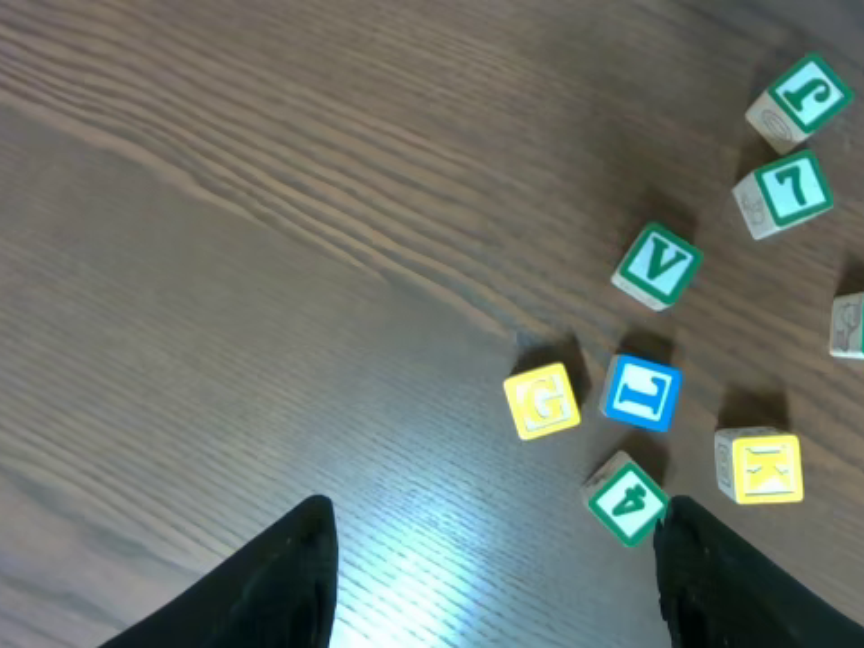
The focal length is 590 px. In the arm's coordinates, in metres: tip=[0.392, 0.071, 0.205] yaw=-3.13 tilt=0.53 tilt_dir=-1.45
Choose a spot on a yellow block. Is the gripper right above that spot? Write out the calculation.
Yellow block: pixel (537, 389)
Spot straight below the gripper: (512, 425)
Error right in the image ≈ 0.011 m
Error up in the image ≈ 0.017 m
Image right, in the arm's axes = (cos(yaw), sin(yaw)) = (cos(-3.13), sin(-3.13)) = (-1.000, -0.012)
Image up, in the arm's axes = (-sin(yaw), cos(yaw)) = (0.012, -1.000)
Move = error right × image right + error up × image up = 0.011 × (-1.000, -0.012) + 0.017 × (0.012, -1.000) = (-0.011, -0.017) m
New position = tip + move = (0.392, 0.071) + (-0.011, -0.017) = (0.381, 0.054) m
Length of the move = √((-0.011)² + (-0.017)²) = 0.02025 m
Lined up (within 0.02 m)? 0.02025 ≥ 0.02, so no
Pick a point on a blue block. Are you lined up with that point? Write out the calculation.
Blue block: pixel (641, 389)
Spot straight below the gripper: (512, 425)
Error right in the image ≈ 0.060 m
Error up in the image ≈ 0.017 m
Image right, in the arm's axes = (cos(yaw), sin(yaw)) = (cos(-3.13), sin(-3.13)) = (-1.000, -0.012)
Image up, in the arm's axes = (-sin(yaw), cos(yaw)) = (0.012, -1.000)
Move = error right × image right + error up × image up = 0.060 × (-1.000, -0.012) + 0.017 × (0.012, -1.000) = (-0.060, -0.018) m
New position = tip + move = (0.392, 0.071) + (-0.060, -0.018) = (0.332, 0.053) m
Length of the move = √((-0.060)² + (-0.018)²) = 0.063 m
Lined up (within 0.02 m)? 0.063 ≥ 0.02, so no
